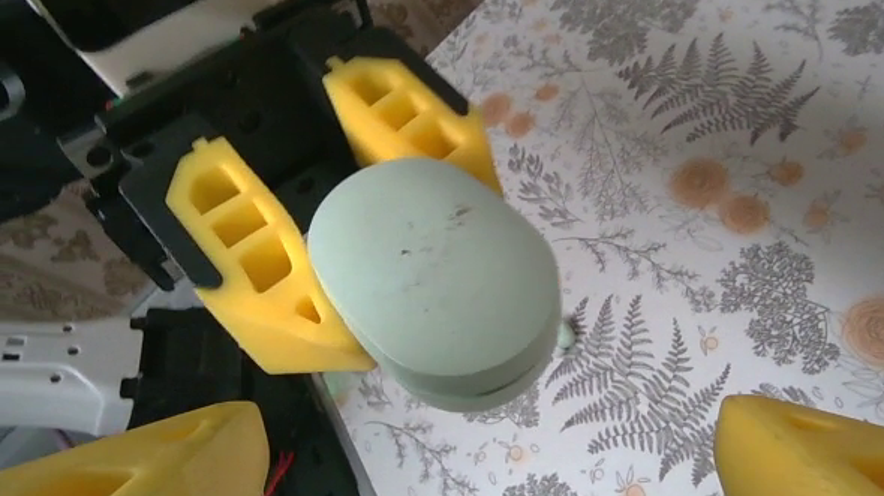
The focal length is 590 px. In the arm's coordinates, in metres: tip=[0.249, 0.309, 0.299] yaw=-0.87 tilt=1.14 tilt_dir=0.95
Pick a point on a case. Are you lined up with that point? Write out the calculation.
Case: at (435, 279)
Where the gripper would land if lowered straight down: below the picture
Offset right in the picture ≈ -0.009 m
Offset up in the picture ≈ 0.027 m
Picture right, in the arm's axes = (cos(yaw), sin(yaw)) = (cos(-0.87), sin(-0.87)) = (0.645, -0.764)
Picture up, in the arm's axes = (-sin(yaw), cos(yaw)) = (0.764, 0.645)
Move = offset right × picture right + offset up × picture up = -0.009 × (0.645, -0.764) + 0.027 × (0.764, 0.645) = (0.015, 0.024) m
New position = tip + move = (0.249, 0.309) + (0.015, 0.024) = (0.264, 0.333) m
Length of the move = √(0.015² + 0.024²) = 0.028 m
Lined up (within 0.02 m)? 0.028 ≥ 0.02, so no
